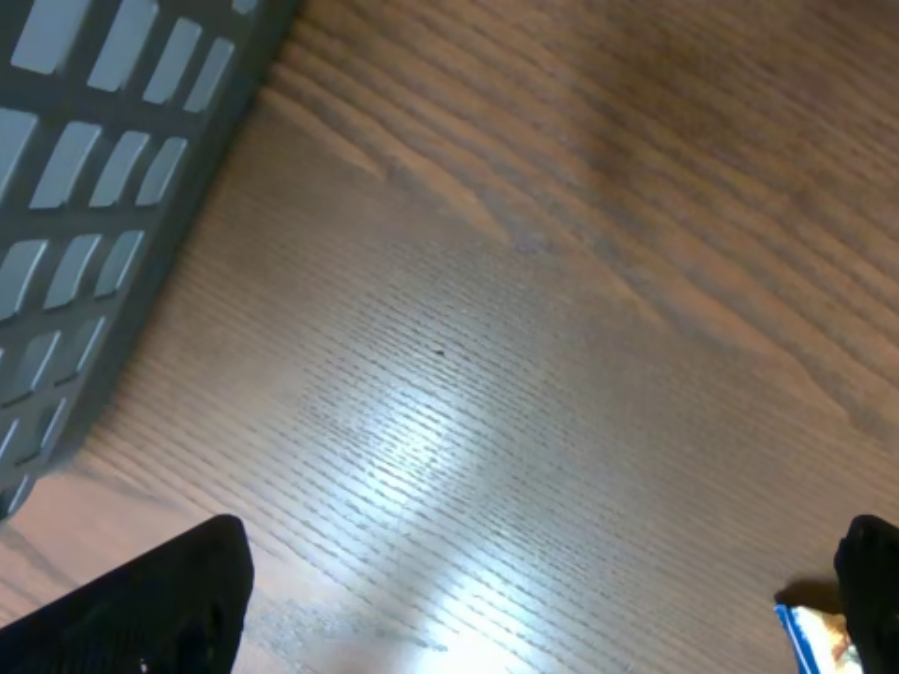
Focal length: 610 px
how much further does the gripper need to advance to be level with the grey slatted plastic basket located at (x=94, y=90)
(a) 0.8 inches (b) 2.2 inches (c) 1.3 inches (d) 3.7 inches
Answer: d
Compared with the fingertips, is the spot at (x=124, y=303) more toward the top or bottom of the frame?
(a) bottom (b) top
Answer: b
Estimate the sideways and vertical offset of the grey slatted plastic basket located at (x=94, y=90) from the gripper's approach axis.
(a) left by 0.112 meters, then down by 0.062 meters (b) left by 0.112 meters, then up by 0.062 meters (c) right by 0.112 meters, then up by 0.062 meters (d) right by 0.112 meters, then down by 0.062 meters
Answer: b
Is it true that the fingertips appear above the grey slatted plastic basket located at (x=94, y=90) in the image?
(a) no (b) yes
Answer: a
